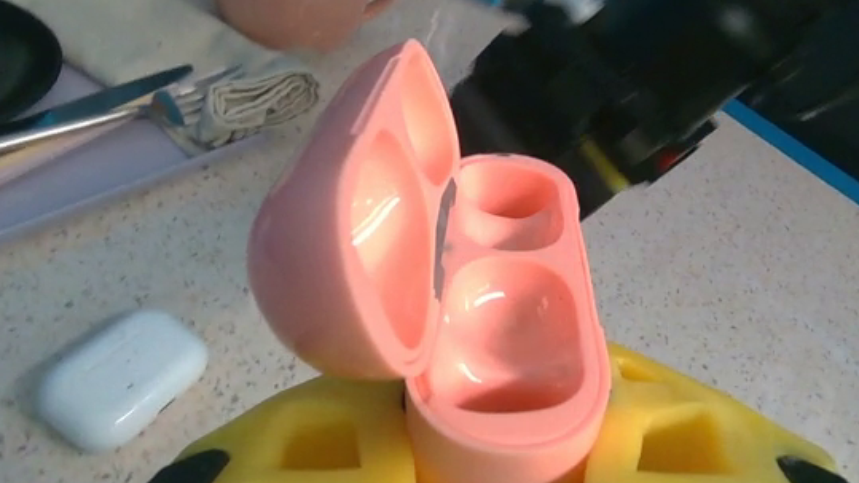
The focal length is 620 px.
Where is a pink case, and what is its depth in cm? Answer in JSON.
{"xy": [499, 351], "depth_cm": 7.0}
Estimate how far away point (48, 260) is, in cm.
29.7
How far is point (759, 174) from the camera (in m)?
0.60
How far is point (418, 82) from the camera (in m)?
0.09
